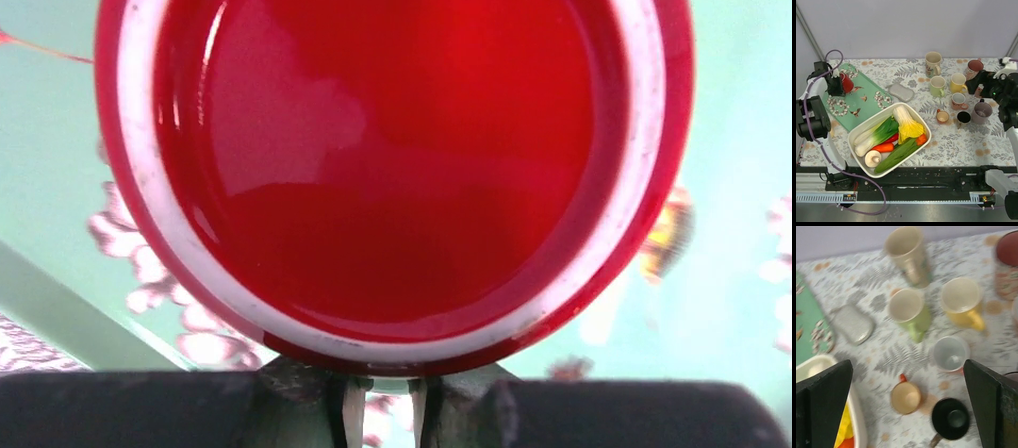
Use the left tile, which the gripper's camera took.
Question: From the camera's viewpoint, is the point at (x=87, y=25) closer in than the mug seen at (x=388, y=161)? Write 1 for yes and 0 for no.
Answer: 0

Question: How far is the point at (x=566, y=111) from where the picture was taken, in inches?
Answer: roughly 3.4 in

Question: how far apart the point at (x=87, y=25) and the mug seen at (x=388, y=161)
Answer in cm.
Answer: roughly 12.3 cm

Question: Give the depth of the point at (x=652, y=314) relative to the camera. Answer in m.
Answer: roughly 0.204 m

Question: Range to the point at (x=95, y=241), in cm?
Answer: roughly 16.9 cm

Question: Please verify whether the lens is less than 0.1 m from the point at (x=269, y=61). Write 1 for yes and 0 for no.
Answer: 1

